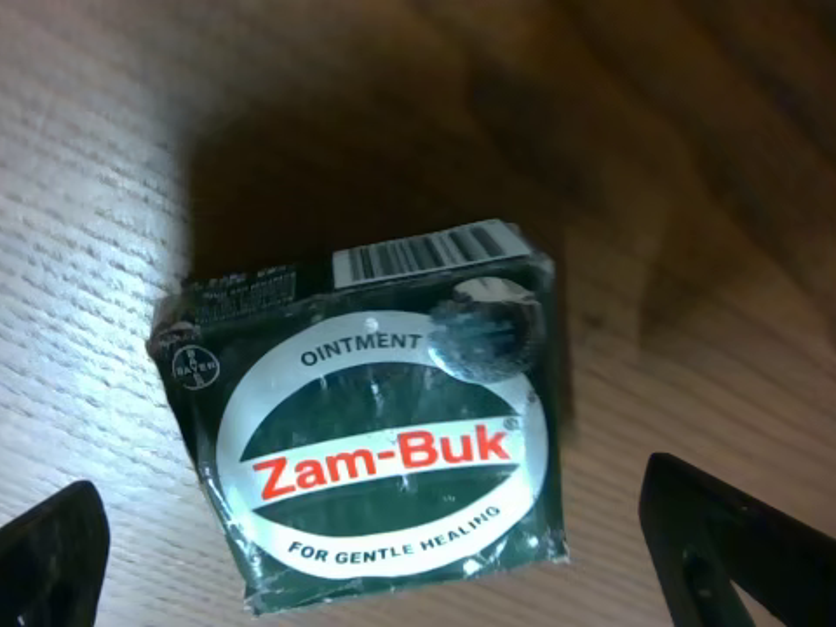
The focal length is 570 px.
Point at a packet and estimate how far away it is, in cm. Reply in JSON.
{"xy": [359, 368], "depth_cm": 8.6}
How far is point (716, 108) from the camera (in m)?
0.096
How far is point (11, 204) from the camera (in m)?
0.097
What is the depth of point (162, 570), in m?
0.133
